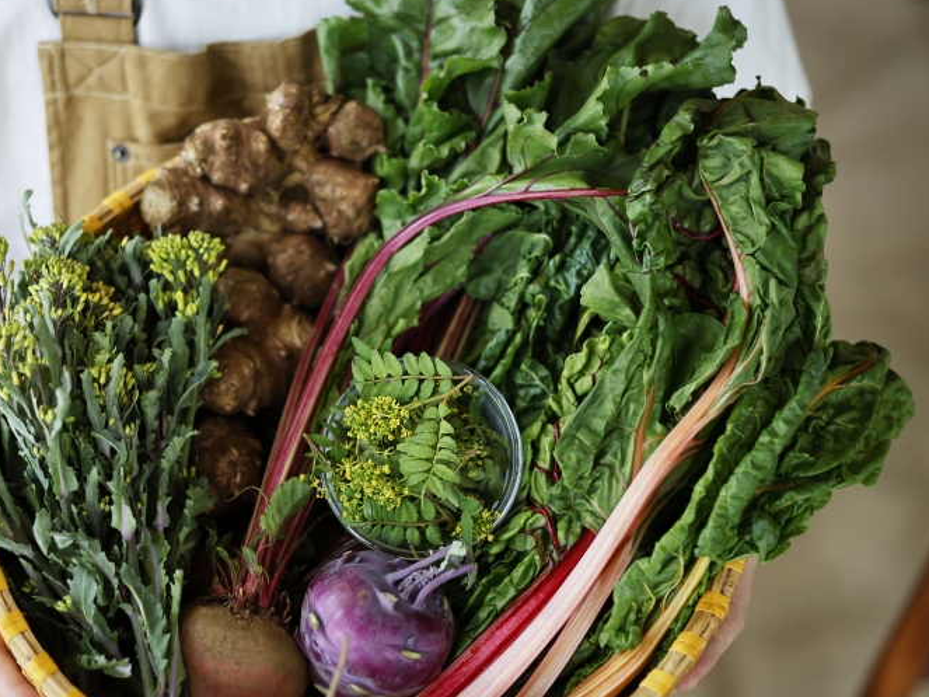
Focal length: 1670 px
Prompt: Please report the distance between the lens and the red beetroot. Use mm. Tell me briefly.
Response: The depth is 731 millimeters.

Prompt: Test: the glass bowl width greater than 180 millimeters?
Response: No.

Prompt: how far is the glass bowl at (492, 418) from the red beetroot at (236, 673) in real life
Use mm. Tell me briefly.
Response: I get 173 millimeters.

